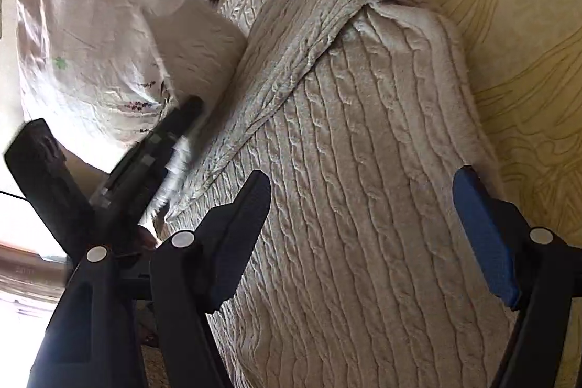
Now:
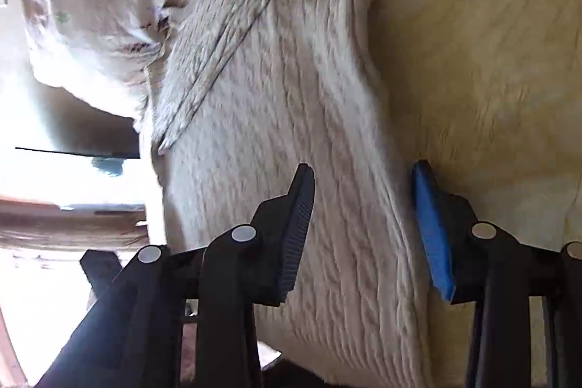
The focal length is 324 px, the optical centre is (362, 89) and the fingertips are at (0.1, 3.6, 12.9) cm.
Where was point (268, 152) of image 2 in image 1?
[330, 230]
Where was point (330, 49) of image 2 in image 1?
[426, 117]
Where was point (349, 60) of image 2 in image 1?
[461, 129]
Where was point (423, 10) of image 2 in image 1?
[518, 82]
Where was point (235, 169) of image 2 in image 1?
[279, 245]
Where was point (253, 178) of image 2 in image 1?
[307, 257]
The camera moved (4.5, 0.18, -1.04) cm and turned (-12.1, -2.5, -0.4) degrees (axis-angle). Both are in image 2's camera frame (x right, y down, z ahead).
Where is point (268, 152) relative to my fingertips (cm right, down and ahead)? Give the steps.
In image 1: (330, 230)
Lens distortion: small
Without the rotation = (330, 230) rotated by (12.1, 2.5, 0.4) degrees = (345, 154)
Parallax in x = 345 - 268 = 77 px
Pixels from centre = 345 - 362 = -17 px
Depth = (focal length * move right - pixels from centre * move ahead) / parallax = (324 * 4.5 - (-17) * (-1.04)) / 77 = (1458 - 17.68) / 77 = 1440.32 / 77 = 18.7 cm
Right of the camera ≈ -5.7 cm
Down from the camera ≈ 3.8 cm
From the fingertips = (right, down, depth) - fingertips = (-5.7, 3.8, 18.7) - (0.1, 3.6, 12.9) = (-5.8, 0.2, 5.8) cm
Between the fingers? no
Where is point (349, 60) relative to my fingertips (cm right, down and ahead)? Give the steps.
In image 1: (461, 129)
Lens distortion: small
Without the rotation = (461, 129) rotated by (12.1, 2.5, 0.4) degrees = (476, 61)
Parallax in x = 476 - 349 = 127 px
Pixels from centre = 476 - 362 = 114 px
Depth = (focal length * move right - pixels from centre * move ahead) / parallax = (324 * 4.5 - 114 * (-1.04)) / 127 = (1458 - (-118.56)) / 127 = 1576.56 / 127 = 12.4 cm
Right of the camera = (x - centre x) * depth / focal length = (349 - 362) * 12.4 / 324 = -0.5 cm
Down from the camera = (y - centre y) * depth / focal length = (60 - 89) * 12.4 / 324 = -1.1 cm
From the fingertips = (right, down, depth) - fingertips = (-0.5, -1.1, 12.4) - (0.1, 3.6, 12.9) = (-0.6, -4.7, -0.5) cm
Between the fingers? no
